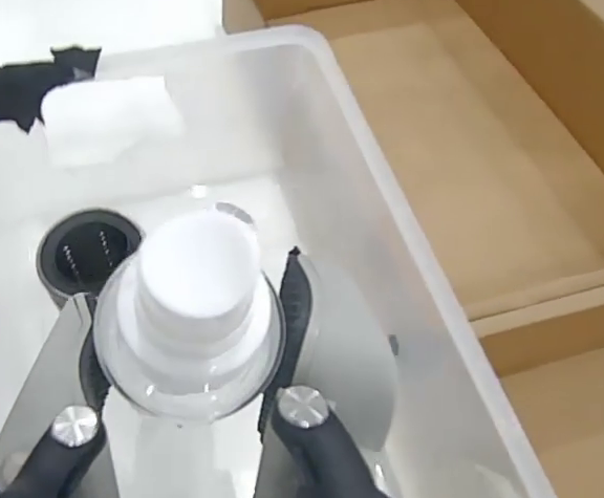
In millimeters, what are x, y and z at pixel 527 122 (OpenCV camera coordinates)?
(157, -90, 397)

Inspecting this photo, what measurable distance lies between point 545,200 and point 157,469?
0.29 m

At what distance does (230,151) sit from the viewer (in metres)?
0.31

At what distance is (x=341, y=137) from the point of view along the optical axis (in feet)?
0.81

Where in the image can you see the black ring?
(87, 254)

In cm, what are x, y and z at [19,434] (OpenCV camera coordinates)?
(-5.1, 3.3, 8.0)

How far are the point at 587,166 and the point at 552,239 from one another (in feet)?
0.24

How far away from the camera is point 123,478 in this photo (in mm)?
223

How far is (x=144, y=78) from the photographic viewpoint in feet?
0.81

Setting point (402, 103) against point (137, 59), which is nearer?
point (137, 59)

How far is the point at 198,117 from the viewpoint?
27.9 cm

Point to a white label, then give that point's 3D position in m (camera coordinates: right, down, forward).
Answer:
[109, 121], at (-0.103, -0.068, 0.258)

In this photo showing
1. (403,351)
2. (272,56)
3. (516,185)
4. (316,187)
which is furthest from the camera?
(516,185)

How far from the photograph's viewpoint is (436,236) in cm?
32.9

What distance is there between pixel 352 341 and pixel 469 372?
8.8 cm

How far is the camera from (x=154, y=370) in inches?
3.58

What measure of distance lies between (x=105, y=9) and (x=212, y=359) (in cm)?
43.5

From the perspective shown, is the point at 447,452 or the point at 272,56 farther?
the point at 272,56

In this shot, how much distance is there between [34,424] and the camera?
0.08 meters

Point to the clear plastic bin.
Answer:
(370, 165)
